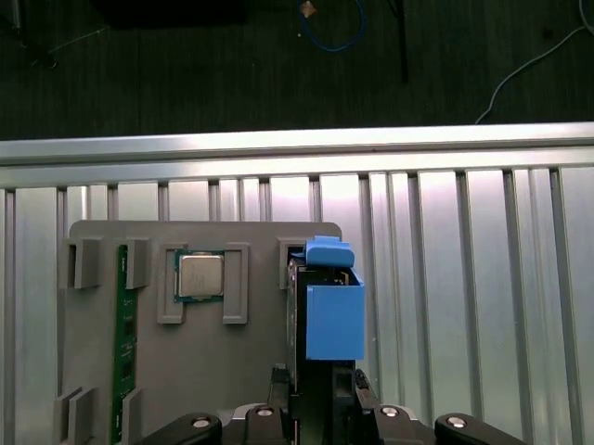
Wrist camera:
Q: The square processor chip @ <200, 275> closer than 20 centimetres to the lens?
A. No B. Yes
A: A
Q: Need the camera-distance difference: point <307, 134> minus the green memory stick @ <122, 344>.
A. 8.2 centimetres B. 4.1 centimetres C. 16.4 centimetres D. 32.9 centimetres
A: B
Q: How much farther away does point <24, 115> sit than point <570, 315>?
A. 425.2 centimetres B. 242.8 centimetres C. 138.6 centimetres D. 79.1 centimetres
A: D
